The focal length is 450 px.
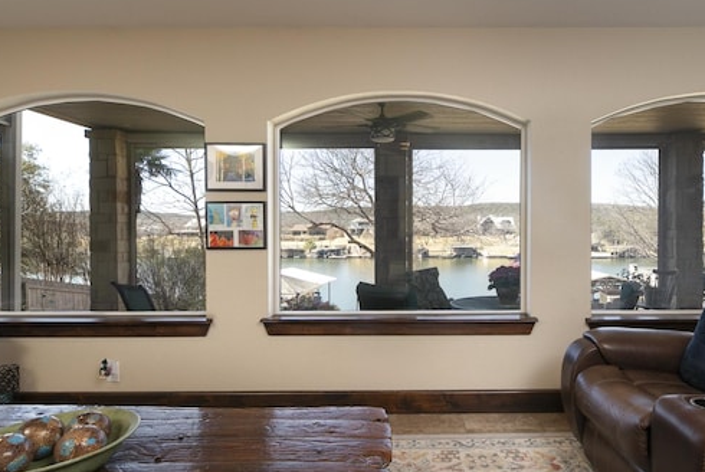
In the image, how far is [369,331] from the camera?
10.2 ft

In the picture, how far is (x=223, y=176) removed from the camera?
3217 mm

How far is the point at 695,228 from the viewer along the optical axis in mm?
3146

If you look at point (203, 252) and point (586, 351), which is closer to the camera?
point (586, 351)

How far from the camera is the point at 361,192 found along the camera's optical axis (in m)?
3.36

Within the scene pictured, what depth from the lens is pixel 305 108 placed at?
126 inches

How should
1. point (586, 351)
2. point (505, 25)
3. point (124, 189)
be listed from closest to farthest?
point (586, 351)
point (505, 25)
point (124, 189)

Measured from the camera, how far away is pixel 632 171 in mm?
3177

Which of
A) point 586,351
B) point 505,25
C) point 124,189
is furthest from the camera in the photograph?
point 124,189

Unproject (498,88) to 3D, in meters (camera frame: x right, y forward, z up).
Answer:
(1.03, 3.05, 1.03)

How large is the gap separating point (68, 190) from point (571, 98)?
12.2 feet

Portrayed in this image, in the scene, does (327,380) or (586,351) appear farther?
(327,380)

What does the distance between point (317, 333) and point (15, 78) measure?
2735mm

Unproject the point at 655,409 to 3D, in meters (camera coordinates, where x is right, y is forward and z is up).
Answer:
(1.16, 1.61, -0.67)

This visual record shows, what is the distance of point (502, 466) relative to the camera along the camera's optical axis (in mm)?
2311

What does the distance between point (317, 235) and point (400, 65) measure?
1355 mm

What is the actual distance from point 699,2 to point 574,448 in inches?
109

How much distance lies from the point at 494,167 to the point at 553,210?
530 mm

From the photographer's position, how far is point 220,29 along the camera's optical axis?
3.21 m

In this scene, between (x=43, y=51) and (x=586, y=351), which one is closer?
(x=586, y=351)

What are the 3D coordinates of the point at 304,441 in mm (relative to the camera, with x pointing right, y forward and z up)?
(-145, 1401, -637)

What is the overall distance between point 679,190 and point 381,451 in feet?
10.4

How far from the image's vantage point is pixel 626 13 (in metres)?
2.73
